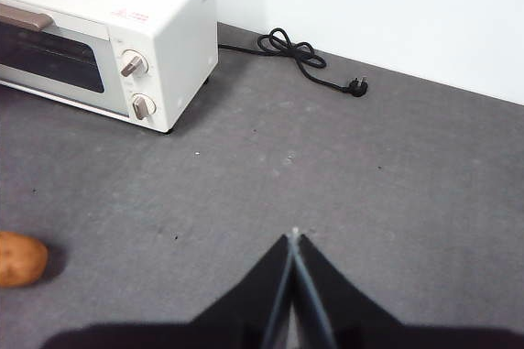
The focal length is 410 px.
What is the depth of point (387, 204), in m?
0.650
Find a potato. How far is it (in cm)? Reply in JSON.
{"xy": [22, 256], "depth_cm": 46.6}
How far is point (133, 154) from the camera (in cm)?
64.3
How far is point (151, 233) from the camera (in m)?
0.562
